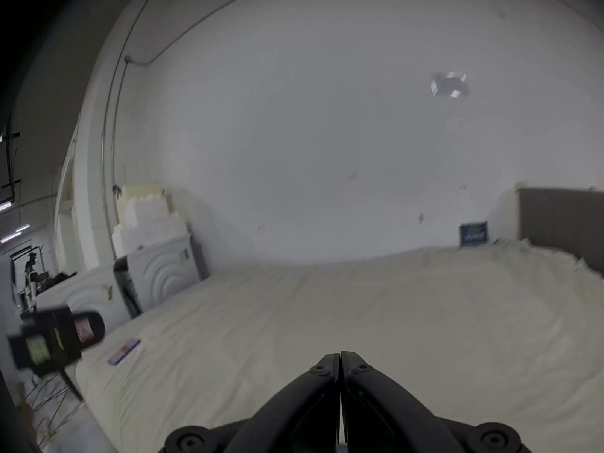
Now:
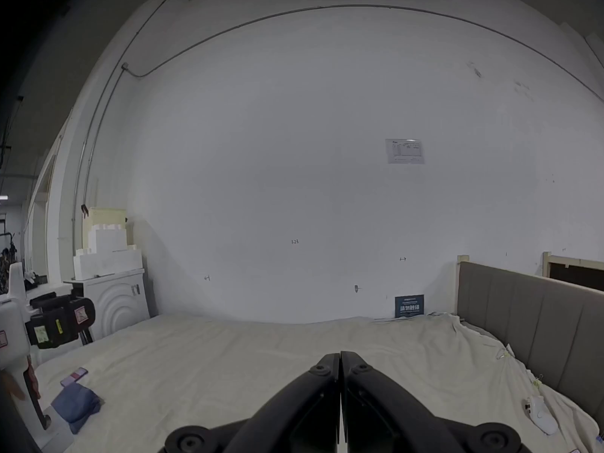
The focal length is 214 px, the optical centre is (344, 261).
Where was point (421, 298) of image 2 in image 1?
[484, 225]
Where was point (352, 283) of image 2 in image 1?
[416, 213]
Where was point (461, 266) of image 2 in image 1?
[521, 193]
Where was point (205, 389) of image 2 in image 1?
[285, 327]
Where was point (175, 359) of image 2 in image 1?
[241, 307]
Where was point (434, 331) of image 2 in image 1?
[506, 254]
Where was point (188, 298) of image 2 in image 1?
[241, 254]
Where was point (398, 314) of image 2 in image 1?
[463, 243]
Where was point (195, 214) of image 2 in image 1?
[239, 167]
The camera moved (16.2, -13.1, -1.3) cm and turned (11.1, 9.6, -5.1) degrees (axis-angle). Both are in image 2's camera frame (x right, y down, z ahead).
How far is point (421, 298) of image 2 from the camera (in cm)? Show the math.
Same point in image 1: (484, 225)
Lens distortion: too large to triangulate
Estimated depth ≈ 117.7 cm
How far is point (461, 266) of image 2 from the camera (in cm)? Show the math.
Same point in image 1: (521, 193)
Lens distortion: too large to triangulate
Estimated depth ≈ 103.4 cm
